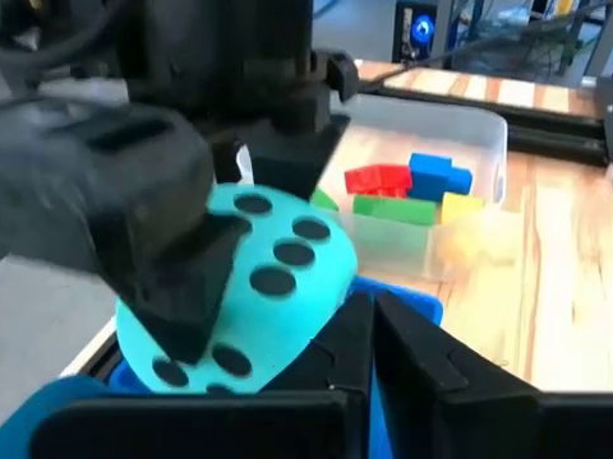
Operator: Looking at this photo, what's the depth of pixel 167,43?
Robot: 12.1 cm
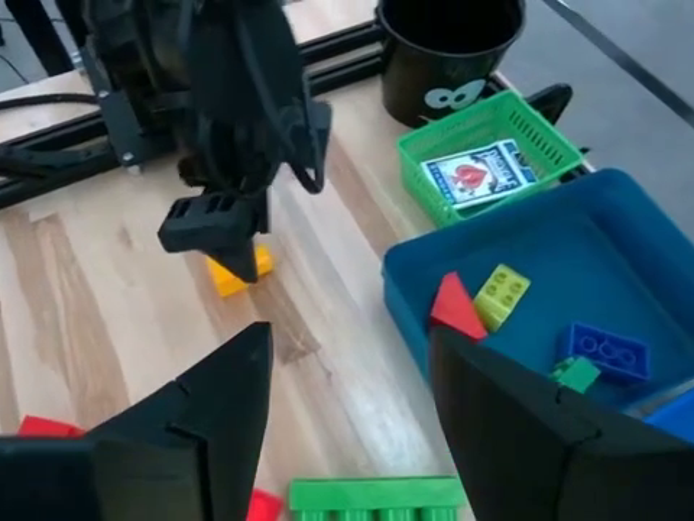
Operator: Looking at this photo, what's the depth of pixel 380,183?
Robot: 51.7 cm
